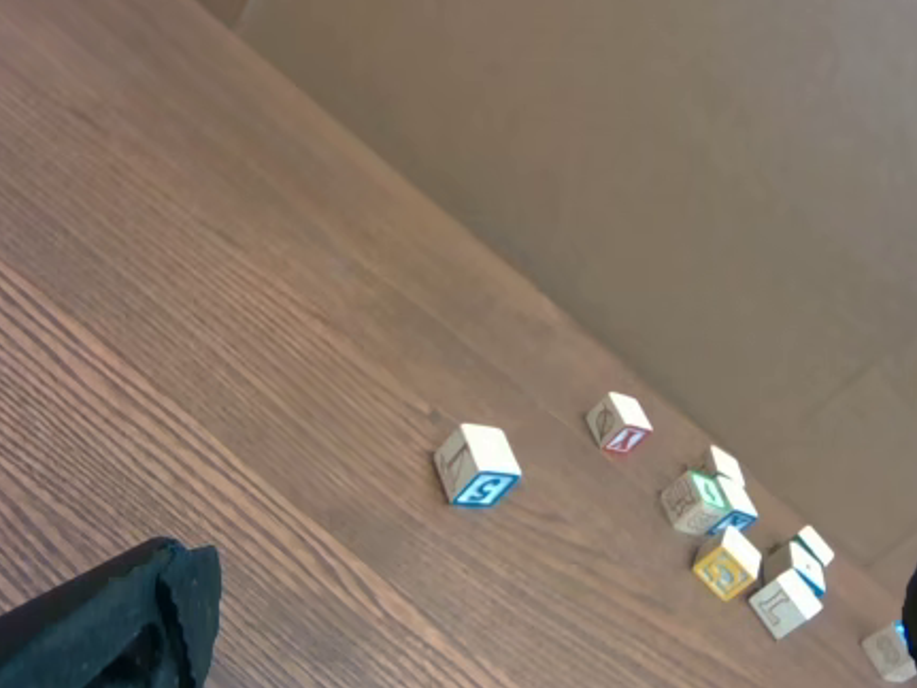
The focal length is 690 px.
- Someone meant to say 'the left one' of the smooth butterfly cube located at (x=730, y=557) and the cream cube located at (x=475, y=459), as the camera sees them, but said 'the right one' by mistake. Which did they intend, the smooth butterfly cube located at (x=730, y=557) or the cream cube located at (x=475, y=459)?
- The cream cube
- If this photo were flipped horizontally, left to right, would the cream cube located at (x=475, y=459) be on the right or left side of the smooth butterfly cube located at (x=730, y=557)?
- Right
